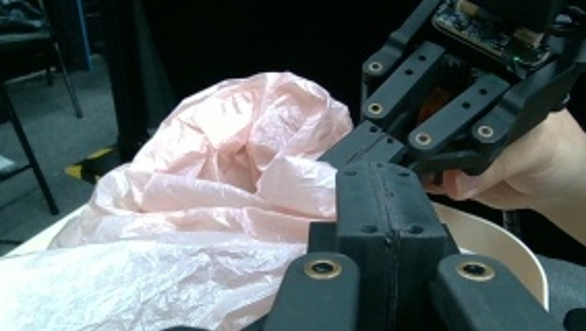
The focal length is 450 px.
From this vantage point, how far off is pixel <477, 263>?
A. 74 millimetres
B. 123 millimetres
A
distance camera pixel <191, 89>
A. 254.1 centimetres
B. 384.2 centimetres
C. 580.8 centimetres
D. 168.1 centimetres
D
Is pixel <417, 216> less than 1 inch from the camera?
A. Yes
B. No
B
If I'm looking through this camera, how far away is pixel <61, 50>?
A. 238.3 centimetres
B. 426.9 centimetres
A
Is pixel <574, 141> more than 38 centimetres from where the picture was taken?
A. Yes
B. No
B
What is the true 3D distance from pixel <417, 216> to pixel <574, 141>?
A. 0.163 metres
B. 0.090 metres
A
